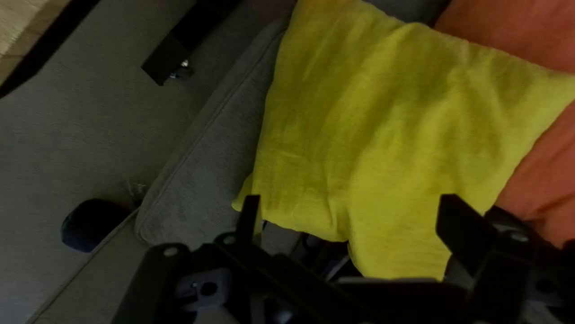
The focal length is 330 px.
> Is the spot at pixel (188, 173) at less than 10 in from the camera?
no
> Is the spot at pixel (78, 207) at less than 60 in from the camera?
yes
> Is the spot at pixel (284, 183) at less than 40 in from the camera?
yes
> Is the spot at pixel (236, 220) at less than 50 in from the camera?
yes
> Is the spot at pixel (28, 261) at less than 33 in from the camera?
no
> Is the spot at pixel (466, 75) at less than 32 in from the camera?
yes
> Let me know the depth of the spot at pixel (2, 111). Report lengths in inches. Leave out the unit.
42.2
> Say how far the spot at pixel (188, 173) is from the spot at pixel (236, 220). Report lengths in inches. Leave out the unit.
5.4
